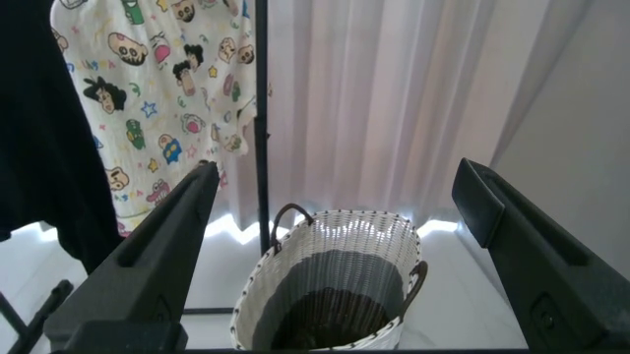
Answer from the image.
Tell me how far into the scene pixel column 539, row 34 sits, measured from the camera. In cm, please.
107.1 cm
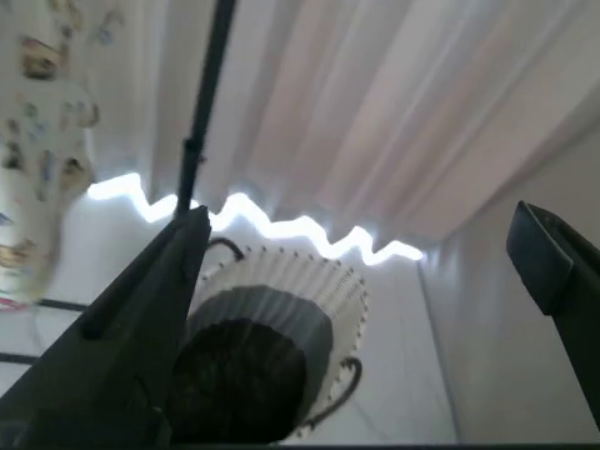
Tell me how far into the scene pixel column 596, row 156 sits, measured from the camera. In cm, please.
102.3 cm
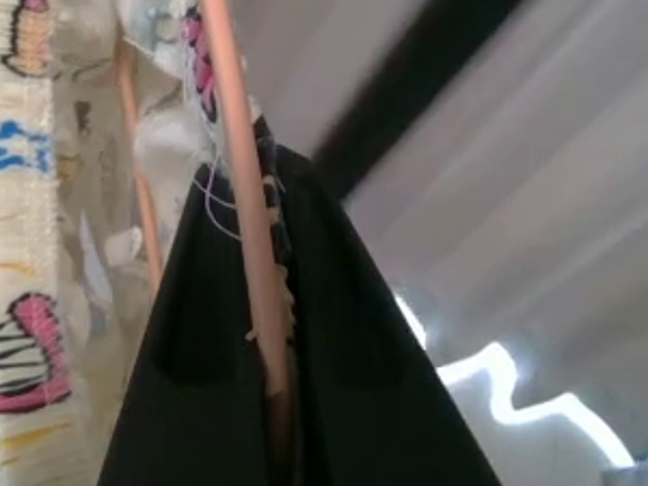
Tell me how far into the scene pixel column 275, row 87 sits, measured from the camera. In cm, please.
99.1 cm
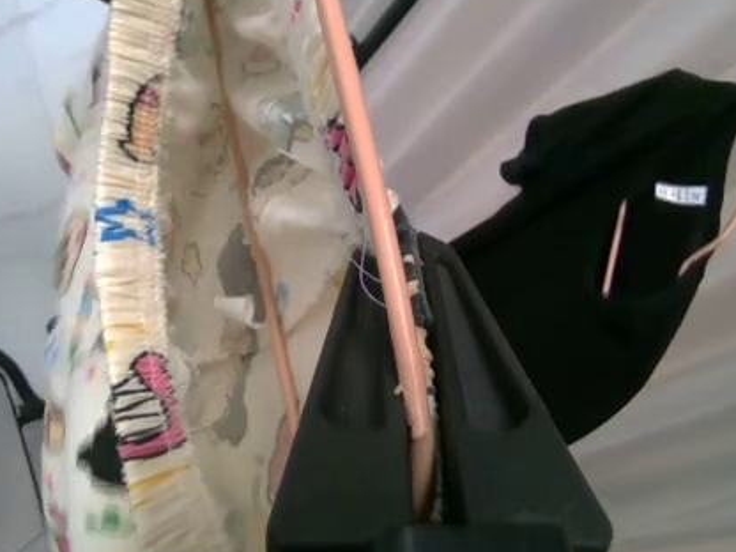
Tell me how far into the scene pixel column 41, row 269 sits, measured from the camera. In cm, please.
104.8 cm
